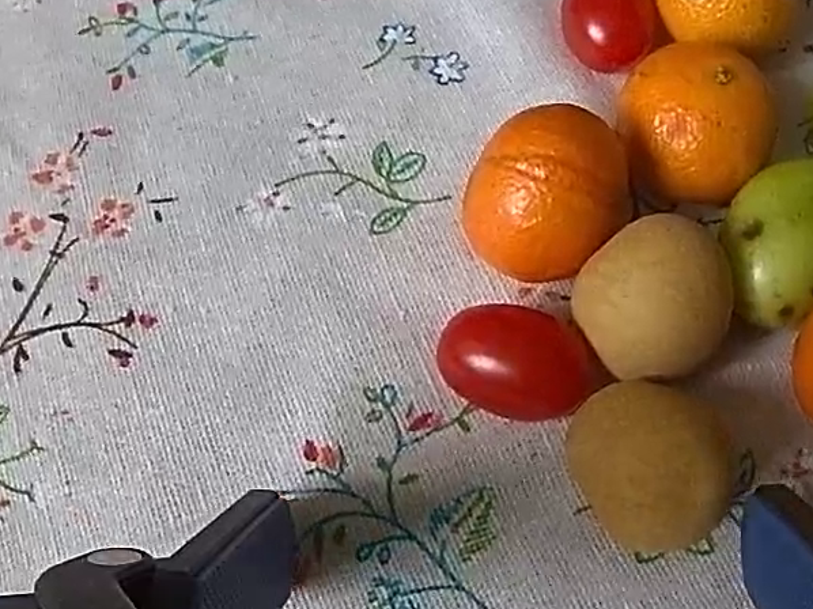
Is the 5 centimeters opening of the gripper too small for the brown fruit at <653, 464>? Answer in JSON.
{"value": false}
Picture the camera frozen in place: which way must the brown fruit at <653, 464> move to reach the horizontal centre of the image? Answer in JSON.
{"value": "left"}
What horizontal direction, left or right, takes the flowered cloth at <86, 87> to the brown fruit at <653, 464> in this picture? Answer in JSON.
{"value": "right"}
Up or down: where is the flowered cloth at <86, 87> in the image relative to the brown fruit at <653, 464>? Answer in JSON.
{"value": "up"}
